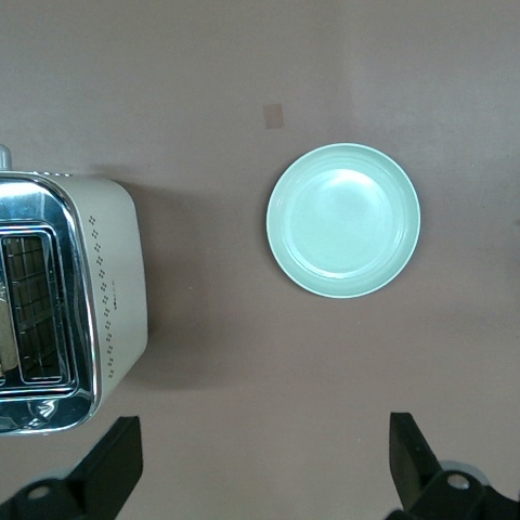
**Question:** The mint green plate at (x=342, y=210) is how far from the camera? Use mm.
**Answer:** Somewhere near 555 millimeters.

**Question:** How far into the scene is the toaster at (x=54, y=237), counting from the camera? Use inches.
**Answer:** Close to 14.5 inches.

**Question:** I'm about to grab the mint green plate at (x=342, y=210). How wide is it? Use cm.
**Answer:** 20.0 centimeters, roughly.

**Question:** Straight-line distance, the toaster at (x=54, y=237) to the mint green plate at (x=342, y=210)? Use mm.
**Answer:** Somewhere around 336 millimeters.

